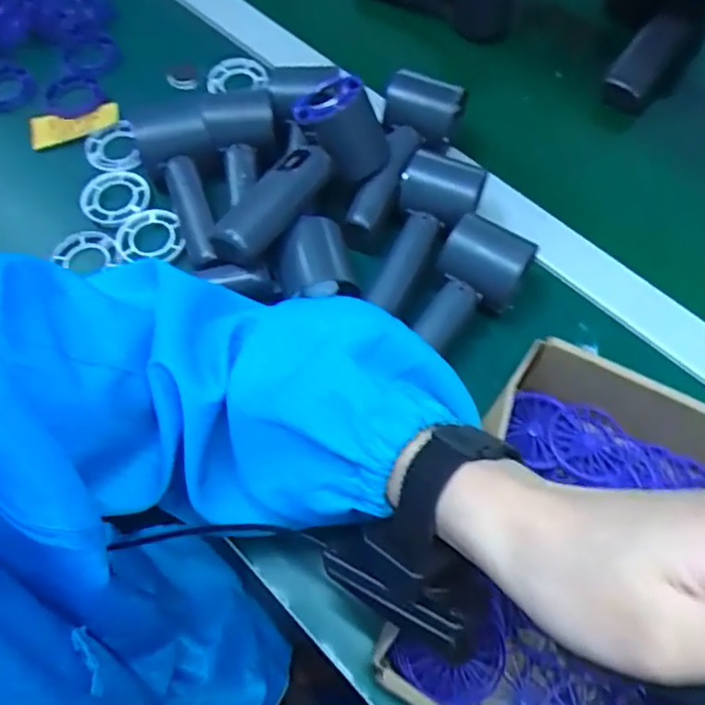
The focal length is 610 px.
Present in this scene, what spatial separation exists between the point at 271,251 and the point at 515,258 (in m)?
0.162

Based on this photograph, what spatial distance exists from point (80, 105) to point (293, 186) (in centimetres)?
24.5

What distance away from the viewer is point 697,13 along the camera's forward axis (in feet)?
1.770

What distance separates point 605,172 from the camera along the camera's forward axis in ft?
1.828

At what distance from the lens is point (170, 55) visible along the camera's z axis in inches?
21.33

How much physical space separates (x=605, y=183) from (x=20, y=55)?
0.534m

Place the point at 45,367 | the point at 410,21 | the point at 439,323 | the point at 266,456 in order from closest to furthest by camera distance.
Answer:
the point at 45,367
the point at 266,456
the point at 439,323
the point at 410,21

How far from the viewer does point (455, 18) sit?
22.36 inches

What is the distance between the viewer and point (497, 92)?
21.91 inches

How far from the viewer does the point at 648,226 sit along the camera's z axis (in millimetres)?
598

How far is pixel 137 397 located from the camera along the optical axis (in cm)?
30.1

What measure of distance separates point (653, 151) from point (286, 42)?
0.336 m

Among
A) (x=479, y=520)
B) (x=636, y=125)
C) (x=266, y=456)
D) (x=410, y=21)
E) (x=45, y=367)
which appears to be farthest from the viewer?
(x=410, y=21)

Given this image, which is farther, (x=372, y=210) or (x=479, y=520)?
(x=372, y=210)

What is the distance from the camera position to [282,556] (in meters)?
0.368

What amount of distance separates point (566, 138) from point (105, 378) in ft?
1.481

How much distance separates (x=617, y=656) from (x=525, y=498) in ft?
0.182

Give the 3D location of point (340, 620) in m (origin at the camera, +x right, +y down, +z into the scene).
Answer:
(-0.007, 0.156, 0.357)

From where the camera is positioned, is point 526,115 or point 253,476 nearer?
point 253,476

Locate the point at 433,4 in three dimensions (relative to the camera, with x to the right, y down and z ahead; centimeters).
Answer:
(7.5, -32.1, 56.4)

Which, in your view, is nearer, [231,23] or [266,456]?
[266,456]

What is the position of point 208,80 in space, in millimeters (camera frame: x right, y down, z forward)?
(-122, -231, 518)

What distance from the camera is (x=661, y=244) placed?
2.005 feet
